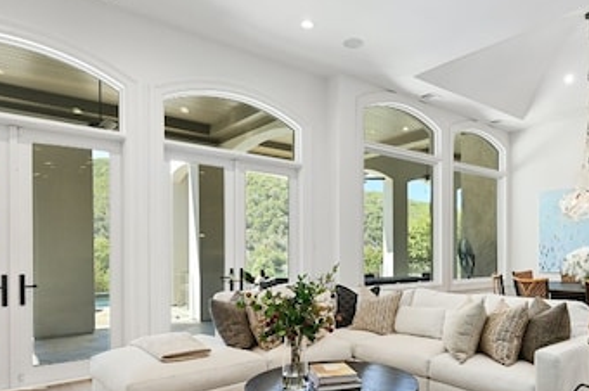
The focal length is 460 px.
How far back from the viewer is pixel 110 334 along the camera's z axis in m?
4.89

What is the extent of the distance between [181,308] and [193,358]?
5.80 ft

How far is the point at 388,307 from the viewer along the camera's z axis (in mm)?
4394

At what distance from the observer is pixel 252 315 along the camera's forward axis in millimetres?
4082

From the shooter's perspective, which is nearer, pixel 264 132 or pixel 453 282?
pixel 264 132

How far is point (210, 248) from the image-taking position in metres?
5.55

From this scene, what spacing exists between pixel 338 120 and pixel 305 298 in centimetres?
391

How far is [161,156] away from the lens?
17.1 ft

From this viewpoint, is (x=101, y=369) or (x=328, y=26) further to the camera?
(x=328, y=26)

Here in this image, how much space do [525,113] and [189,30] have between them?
558cm

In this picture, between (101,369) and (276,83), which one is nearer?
(101,369)

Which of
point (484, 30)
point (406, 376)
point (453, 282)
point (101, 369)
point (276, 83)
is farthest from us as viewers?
point (453, 282)

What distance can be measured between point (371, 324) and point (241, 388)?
148 cm

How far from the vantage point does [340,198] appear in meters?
6.12

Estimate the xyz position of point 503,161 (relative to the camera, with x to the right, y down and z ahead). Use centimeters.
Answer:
(407, -65, 842)

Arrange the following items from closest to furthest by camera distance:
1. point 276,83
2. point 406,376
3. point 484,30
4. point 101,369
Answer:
point 406,376, point 101,369, point 484,30, point 276,83

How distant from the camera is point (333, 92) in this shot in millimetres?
6415

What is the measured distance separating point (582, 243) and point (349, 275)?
4.39m

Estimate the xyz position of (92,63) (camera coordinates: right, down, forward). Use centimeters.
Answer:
(-187, -123, 497)

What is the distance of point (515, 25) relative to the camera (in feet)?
15.1

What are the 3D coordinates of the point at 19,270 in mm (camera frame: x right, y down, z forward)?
(-2423, 723, 4548)

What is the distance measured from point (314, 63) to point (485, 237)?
463cm

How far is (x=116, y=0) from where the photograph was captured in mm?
4992
